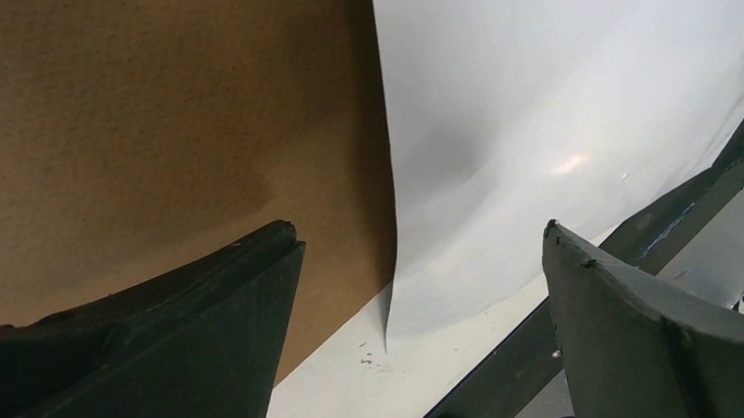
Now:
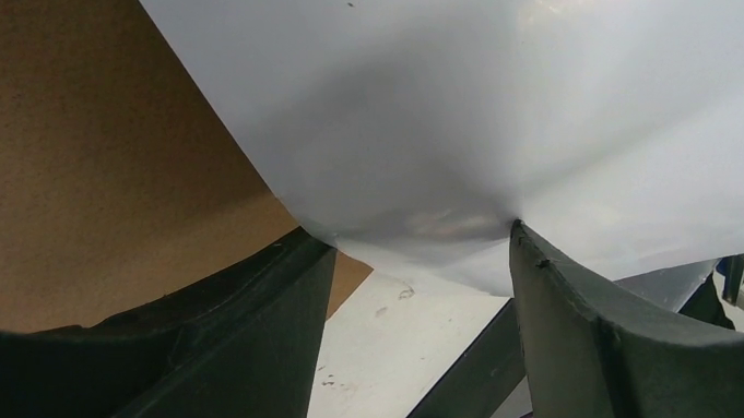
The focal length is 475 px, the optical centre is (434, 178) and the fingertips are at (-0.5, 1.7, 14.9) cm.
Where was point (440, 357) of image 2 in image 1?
[471, 351]
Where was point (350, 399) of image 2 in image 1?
[383, 382]
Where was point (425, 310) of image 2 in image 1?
[464, 301]
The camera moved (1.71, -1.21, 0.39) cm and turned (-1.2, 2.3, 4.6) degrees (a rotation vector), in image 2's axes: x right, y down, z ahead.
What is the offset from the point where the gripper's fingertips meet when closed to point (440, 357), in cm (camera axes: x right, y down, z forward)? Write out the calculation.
In image 1: (471, 351)
Lens distortion: small
Without the rotation = (471, 351) rotated by (1.2, -2.3, -4.6) degrees = (465, 337)
Parallax in x = 465 - 440 = 25 px
Pixels from centre = 465 - 434 = 31 px
Depth = (focal length * move right - pixels from centre * move ahead) / parallax = (475 * 1.71 - 31 * 0.39) / 25 = (812.25 - 12.09) / 25 = 800.16 / 25 = 32.0 cm
Right of the camera = (x - centre x) * depth / focal length = (440 - 434) * 32.0 / 475 = 0.4 cm
Down from the camera = (y - centre y) * depth / focal length = (357 - 178) * 32.0 / 475 = 12.1 cm
From the fingertips = (right, down, depth) - fingertips = (0.4, 12.1, 32.0) - (-0.5, 1.7, 14.9) = (0.9, 10.4, 17.1) cm
Would closing now pinch that exact spot? no
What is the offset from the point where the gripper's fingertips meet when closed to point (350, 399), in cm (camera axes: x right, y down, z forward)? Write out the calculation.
In image 1: (383, 382)
Lens distortion: small
Without the rotation = (383, 382) rotated by (1.2, -2.3, -4.6) degrees = (380, 375)
Parallax in x = 380 - 350 = 30 px
Pixels from centre = 380 - 434 = -54 px
Depth = (focal length * move right - pixels from centre * move ahead) / parallax = (475 * 1.71 - (-54) * 0.39) / 30 = (812.25 - (-21.06)) / 30 = 833.31 / 30 = 27.8 cm
Right of the camera ≈ -5.0 cm
Down from the camera ≈ 13.1 cm
From the fingertips = (right, down, depth) - fingertips = (-5.0, 13.1, 27.8) - (-0.5, 1.7, 14.9) = (-4.5, 11.4, 12.9) cm
Would closing now pinch that exact spot? no
